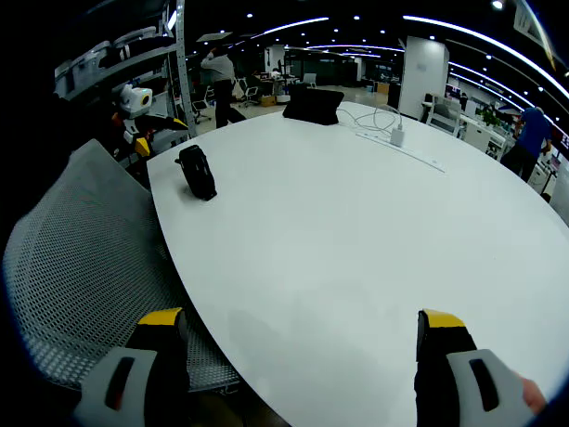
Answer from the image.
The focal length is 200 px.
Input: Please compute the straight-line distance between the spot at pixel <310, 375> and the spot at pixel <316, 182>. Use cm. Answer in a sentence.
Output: It comes to 31.2 centimetres.
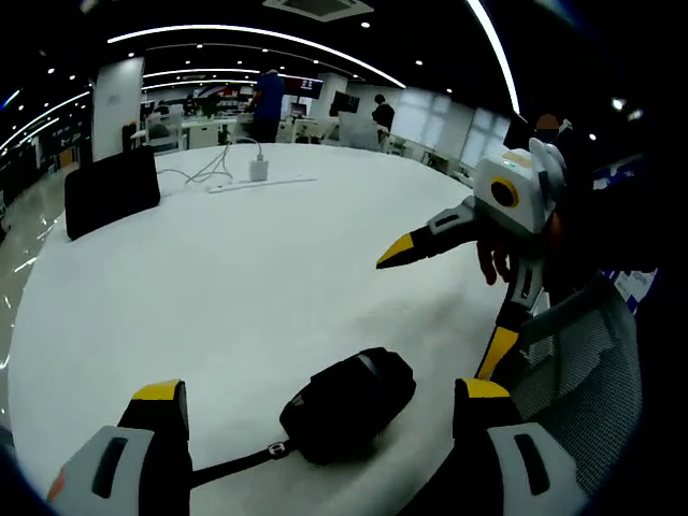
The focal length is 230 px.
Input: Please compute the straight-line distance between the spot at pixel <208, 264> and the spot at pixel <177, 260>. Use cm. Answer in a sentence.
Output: It comes to 4.7 centimetres.
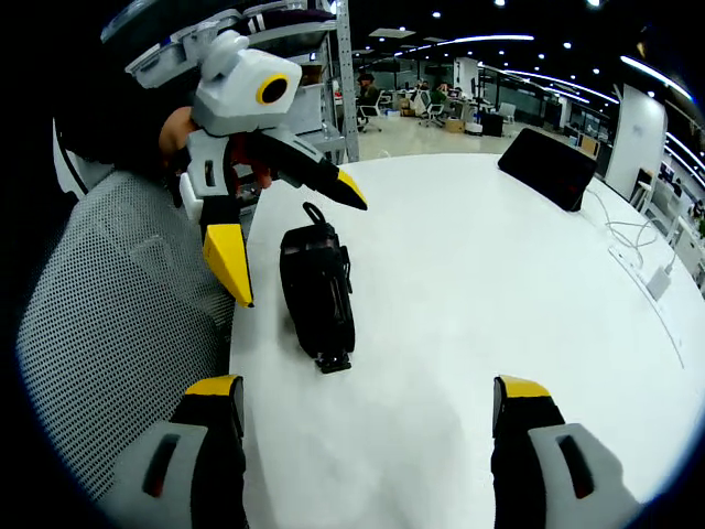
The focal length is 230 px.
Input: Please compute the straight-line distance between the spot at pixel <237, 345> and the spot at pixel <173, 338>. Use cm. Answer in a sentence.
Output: It comes to 6.6 centimetres.
